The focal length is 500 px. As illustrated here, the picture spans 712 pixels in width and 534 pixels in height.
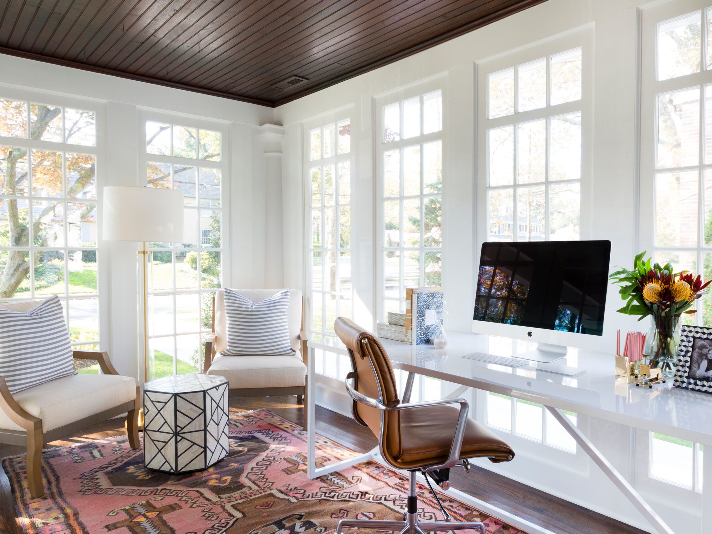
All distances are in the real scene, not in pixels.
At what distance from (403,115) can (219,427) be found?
94.3 inches

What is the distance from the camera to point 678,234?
225cm

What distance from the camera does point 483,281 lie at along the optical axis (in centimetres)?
243

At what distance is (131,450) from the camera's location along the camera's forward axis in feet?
10.5

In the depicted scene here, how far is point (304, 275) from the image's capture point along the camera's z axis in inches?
180

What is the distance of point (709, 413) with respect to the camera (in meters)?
1.45

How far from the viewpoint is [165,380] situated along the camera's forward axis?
316cm

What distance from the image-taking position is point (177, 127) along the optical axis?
14.3 ft

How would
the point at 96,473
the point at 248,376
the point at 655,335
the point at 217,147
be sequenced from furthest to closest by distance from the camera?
the point at 217,147 > the point at 248,376 > the point at 96,473 > the point at 655,335

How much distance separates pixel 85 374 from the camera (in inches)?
125

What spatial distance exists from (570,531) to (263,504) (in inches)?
57.0

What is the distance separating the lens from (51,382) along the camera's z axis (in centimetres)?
300

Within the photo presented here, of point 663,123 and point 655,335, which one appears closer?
point 655,335

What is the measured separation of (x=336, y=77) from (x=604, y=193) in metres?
2.42

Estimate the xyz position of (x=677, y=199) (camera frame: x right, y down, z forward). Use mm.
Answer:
(1447, -304, 2241)

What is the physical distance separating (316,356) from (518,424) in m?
2.01

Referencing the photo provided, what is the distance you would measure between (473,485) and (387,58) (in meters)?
2.86

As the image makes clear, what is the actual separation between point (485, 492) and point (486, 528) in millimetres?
389

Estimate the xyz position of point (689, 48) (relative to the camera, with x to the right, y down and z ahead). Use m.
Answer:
(1.47, -0.97, 2.20)

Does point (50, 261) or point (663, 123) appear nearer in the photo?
point (663, 123)

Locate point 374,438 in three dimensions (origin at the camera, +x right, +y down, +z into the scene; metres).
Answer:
(0.13, 1.16, 3.41)

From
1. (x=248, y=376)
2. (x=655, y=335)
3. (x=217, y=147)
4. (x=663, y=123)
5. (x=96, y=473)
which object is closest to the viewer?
(x=655, y=335)

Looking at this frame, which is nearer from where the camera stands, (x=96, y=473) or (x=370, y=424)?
(x=370, y=424)
